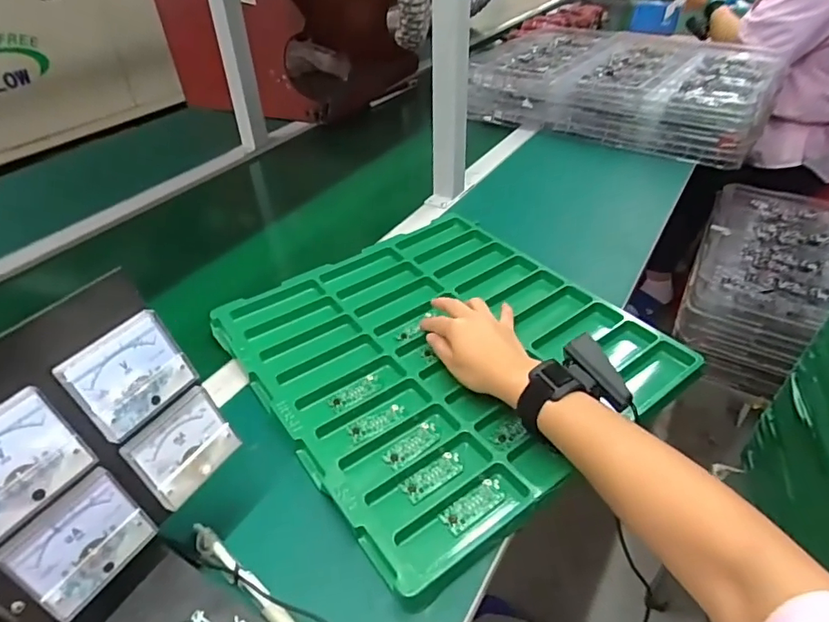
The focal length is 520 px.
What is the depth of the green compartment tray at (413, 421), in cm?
56.7
